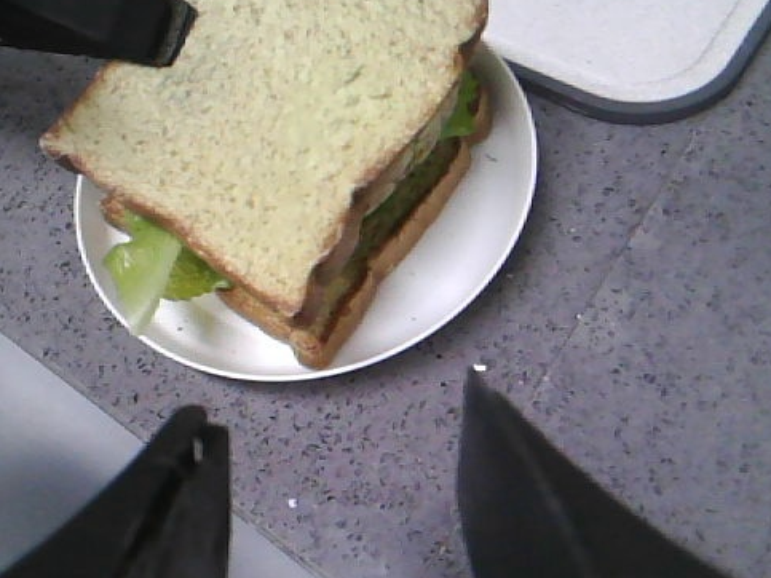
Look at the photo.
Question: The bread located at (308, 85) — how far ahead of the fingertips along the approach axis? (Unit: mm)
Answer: 164 mm

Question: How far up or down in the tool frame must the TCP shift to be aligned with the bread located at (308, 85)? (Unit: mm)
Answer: up 28 mm

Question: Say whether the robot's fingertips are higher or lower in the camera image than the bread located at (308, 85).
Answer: lower

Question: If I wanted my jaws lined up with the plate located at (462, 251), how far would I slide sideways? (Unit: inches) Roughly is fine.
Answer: right 2 in

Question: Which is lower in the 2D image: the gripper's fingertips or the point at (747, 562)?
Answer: the point at (747, 562)

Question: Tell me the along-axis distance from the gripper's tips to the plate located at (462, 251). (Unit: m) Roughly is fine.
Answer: 0.17 m

